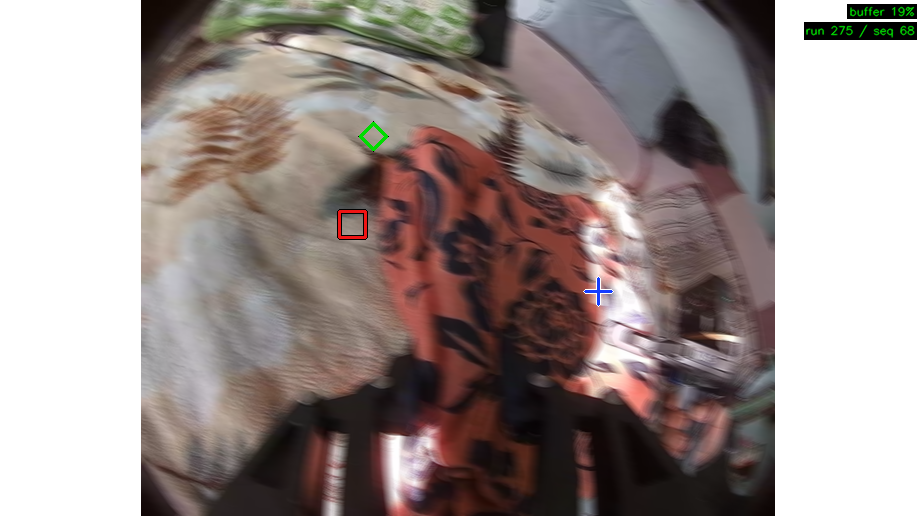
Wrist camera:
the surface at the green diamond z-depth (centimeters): 17.6
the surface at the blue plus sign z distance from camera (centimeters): 17.6
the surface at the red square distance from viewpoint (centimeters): 13.3
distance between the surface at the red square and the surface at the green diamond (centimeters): 9.8
